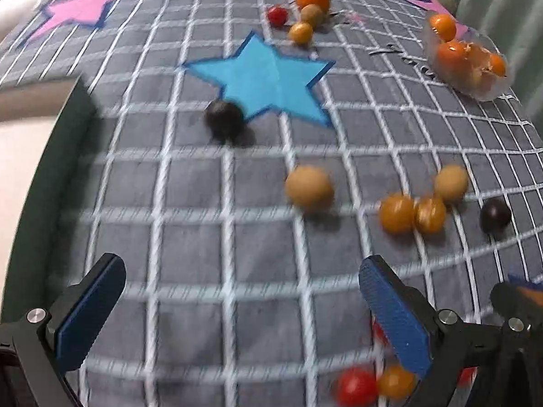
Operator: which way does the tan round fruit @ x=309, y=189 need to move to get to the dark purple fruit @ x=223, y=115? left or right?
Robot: Left.
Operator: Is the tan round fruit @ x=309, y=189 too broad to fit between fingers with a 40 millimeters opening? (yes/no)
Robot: No.
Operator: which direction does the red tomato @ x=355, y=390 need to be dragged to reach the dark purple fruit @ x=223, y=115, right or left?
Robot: Left.
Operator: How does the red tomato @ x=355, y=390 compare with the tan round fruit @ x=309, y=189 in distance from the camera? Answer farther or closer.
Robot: Closer.
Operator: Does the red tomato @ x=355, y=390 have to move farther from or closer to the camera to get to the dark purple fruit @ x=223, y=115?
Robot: Farther.
